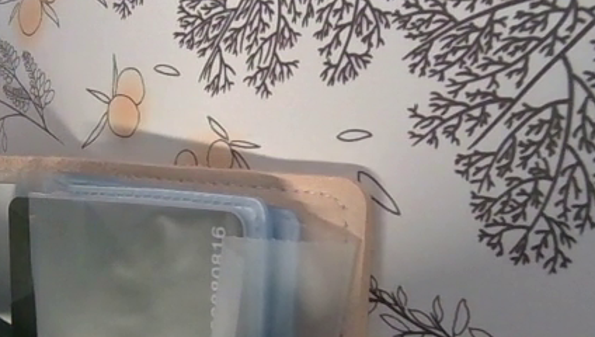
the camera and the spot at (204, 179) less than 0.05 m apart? No.
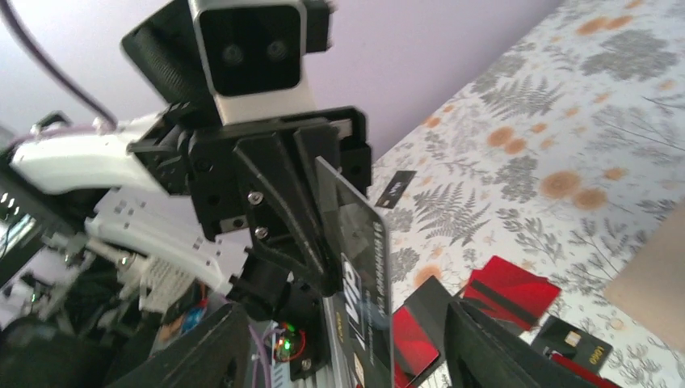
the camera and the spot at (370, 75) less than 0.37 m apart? No.
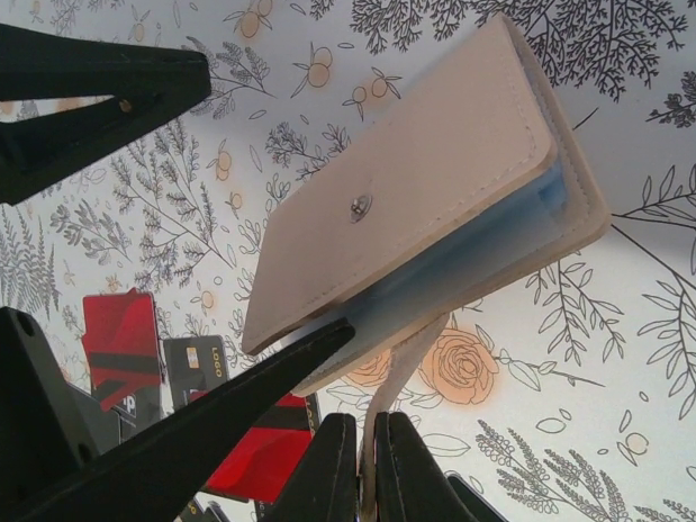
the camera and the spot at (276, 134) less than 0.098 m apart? No.
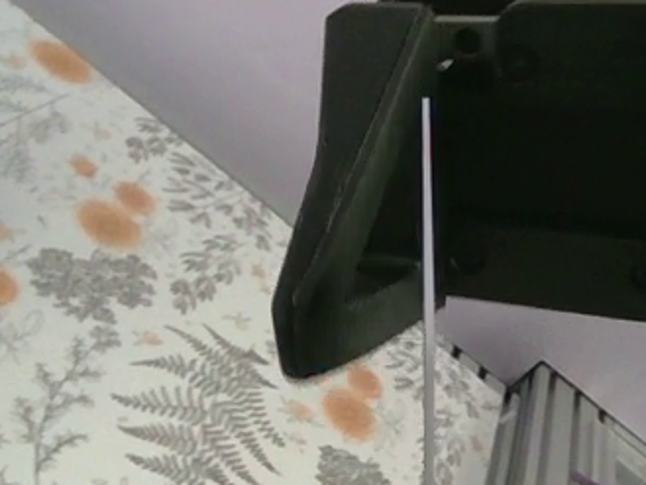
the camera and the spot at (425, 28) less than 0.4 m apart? Yes.
